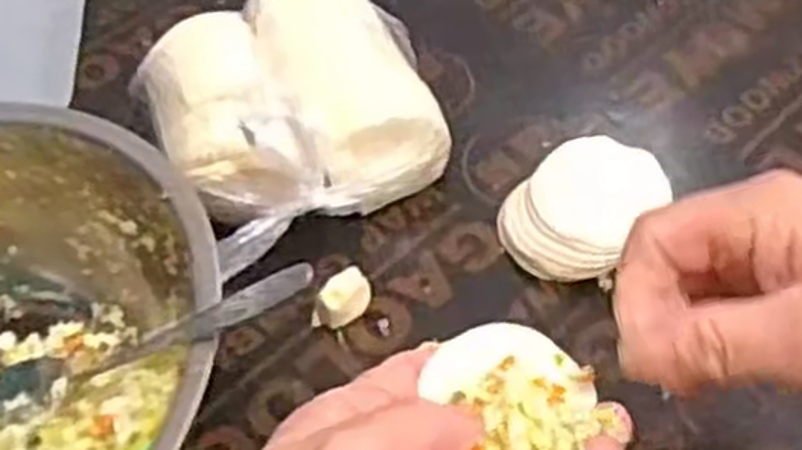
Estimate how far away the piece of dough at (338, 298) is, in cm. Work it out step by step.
Edges: (344, 268), (344, 328)
Physical span ~ 2.6 cm
Span in pixels = 328 - 268 = 60 px
Focal length ~ 1070 px
Depth = focal length * physical span / span in pixels = 1070 * 2.6 / 60 = 46.4 cm
